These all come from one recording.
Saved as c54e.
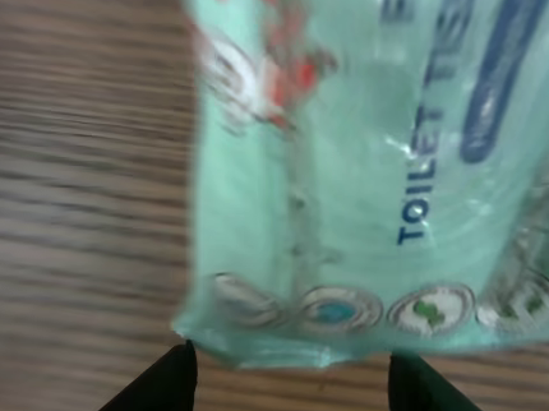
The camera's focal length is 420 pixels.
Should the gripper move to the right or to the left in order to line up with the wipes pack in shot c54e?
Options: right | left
right
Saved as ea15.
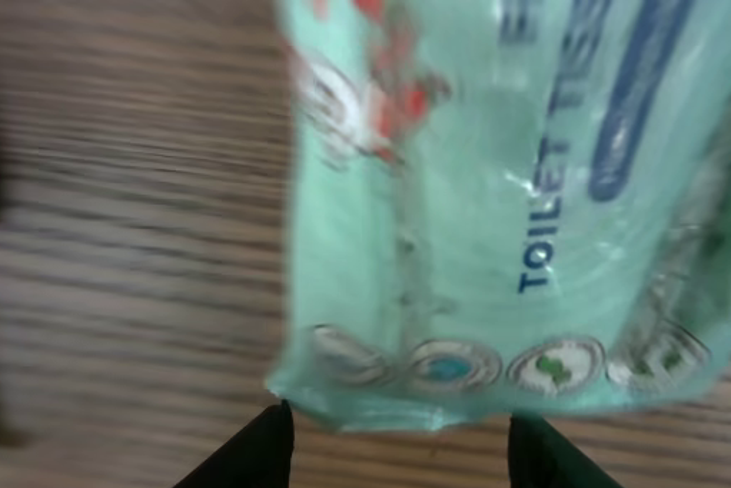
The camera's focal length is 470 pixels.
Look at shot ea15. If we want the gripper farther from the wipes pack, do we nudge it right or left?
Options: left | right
left
